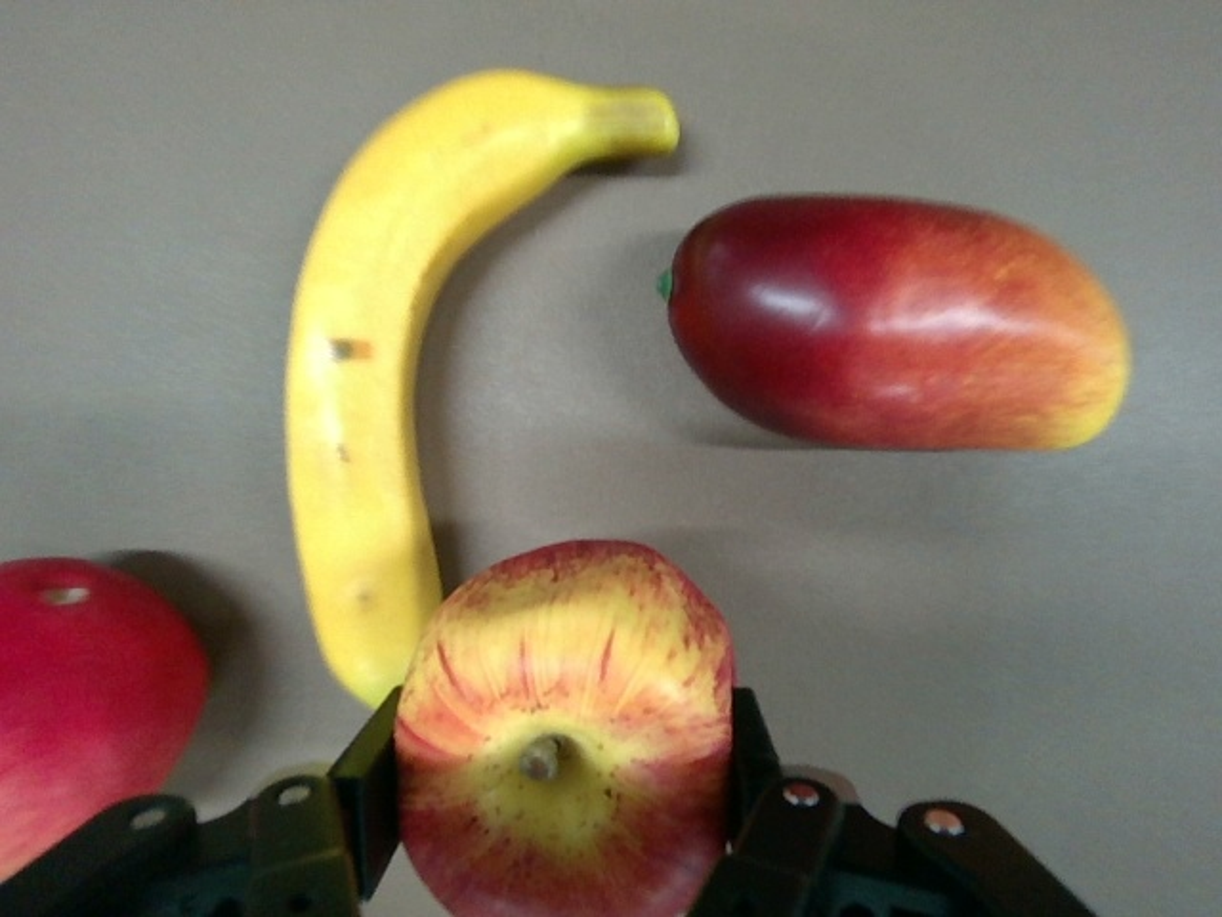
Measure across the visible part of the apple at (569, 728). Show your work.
Actual size ≈ 6.0 cm
Endpoints: (396, 728), (732, 728)
Size in pixels = 732 - 396 = 336 px
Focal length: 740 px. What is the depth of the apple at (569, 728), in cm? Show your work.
Depth = focal length · actual size / size in pixels = 740 · 6.0 / 336 = 13.2 cm
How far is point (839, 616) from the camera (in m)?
0.232
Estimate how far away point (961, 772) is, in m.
0.234
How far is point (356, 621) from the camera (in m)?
0.198
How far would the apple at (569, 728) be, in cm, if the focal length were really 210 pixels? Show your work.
Depth = focal length · actual size / size in pixels = 210 · 6.0 / 336 = 3.8 cm
